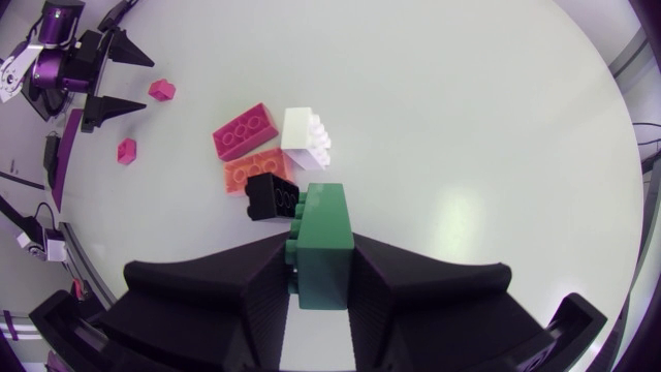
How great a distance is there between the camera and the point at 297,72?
0.800ft

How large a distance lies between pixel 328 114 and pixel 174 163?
0.668ft

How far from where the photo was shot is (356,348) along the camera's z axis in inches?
3.07

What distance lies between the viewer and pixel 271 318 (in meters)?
0.070

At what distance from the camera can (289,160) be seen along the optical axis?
212mm

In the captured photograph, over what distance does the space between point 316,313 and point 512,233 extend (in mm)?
198

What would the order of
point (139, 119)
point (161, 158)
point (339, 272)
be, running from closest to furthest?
point (339, 272), point (161, 158), point (139, 119)

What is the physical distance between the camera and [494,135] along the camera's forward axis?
18.4 cm

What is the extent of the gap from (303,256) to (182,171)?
23.1cm

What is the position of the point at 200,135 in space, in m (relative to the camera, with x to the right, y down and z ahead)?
(-0.147, -0.046, 0.257)

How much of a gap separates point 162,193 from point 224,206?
10.8cm

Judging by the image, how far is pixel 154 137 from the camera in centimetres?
28.0

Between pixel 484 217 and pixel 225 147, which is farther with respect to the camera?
pixel 225 147

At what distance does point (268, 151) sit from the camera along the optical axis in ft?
0.669

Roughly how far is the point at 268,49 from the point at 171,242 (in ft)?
0.880

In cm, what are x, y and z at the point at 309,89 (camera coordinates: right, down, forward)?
(-1.3, -8.9, 23.6)

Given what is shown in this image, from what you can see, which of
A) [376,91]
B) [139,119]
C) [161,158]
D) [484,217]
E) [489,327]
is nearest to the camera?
[489,327]

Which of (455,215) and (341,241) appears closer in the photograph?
(341,241)

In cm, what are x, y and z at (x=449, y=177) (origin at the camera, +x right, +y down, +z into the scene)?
(11.3, 0.3, 18.7)

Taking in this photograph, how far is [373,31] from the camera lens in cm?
23.6

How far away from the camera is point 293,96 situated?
238mm

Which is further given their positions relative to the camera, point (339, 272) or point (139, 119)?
point (139, 119)

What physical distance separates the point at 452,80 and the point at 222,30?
334mm
